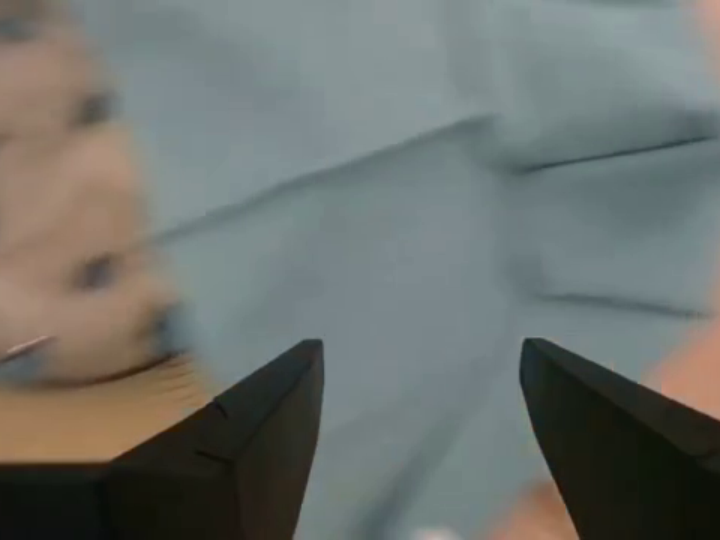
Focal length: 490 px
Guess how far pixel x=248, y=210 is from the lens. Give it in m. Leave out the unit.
0.233
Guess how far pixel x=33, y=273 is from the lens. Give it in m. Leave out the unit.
0.227
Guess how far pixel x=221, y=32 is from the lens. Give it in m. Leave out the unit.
0.249
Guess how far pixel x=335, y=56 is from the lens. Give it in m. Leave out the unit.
0.263
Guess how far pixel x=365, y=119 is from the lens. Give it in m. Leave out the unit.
0.256
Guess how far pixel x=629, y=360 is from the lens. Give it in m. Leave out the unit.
0.236
